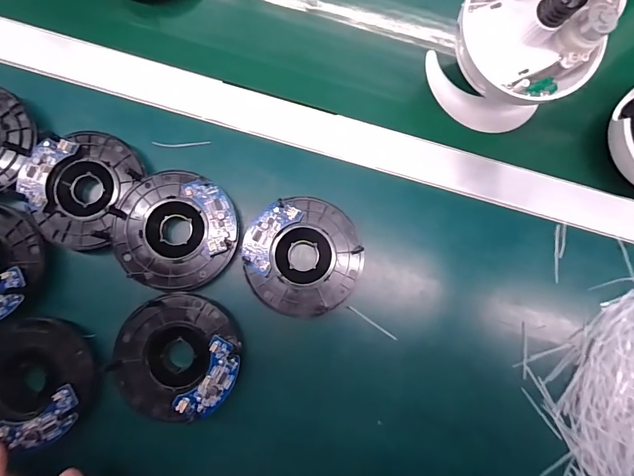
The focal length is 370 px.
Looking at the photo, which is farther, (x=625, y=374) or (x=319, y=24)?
(x=319, y=24)

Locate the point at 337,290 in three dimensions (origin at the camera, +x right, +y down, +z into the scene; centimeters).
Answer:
(1.8, 4.6, 31.8)

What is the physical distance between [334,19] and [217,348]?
0.348 meters

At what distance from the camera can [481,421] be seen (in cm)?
33.0

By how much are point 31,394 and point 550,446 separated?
448 millimetres

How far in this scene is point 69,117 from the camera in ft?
1.108

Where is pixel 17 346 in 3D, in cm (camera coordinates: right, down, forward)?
(-24.6, 8.9, 30.0)

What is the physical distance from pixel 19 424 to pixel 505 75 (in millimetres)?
478

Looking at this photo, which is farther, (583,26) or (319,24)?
(319,24)

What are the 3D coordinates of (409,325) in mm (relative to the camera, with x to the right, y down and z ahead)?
(84, 79, 332)

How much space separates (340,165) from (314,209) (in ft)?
0.185

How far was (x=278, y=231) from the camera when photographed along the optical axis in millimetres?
315

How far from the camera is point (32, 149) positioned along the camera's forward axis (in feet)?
1.042

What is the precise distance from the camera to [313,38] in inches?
15.81

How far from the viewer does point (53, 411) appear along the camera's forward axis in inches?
11.44

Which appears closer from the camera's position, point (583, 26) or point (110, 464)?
point (583, 26)

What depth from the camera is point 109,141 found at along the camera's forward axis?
1.073 ft

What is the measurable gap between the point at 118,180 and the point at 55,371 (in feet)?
0.548

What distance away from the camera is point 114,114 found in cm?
34.1

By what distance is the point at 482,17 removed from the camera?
0.963 ft

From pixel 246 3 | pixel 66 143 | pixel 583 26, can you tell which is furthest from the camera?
pixel 246 3

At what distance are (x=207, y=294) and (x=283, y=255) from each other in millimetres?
76

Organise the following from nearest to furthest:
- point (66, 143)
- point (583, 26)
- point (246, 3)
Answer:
point (583, 26), point (66, 143), point (246, 3)
